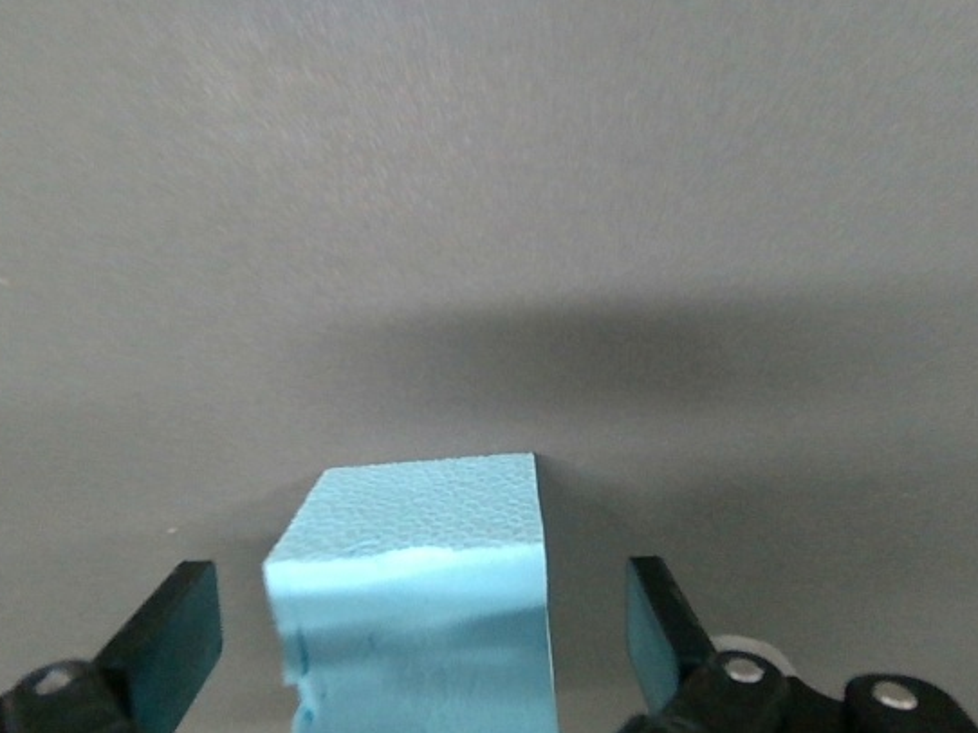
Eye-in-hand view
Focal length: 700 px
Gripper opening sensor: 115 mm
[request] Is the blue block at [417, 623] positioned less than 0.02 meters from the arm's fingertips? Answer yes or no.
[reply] No
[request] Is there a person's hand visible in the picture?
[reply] No, there is no hand in view.
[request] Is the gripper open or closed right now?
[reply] Open
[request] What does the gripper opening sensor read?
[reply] The gripper opening sensor reads 115 mm.
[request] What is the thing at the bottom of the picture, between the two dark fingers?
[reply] A light blue foam block
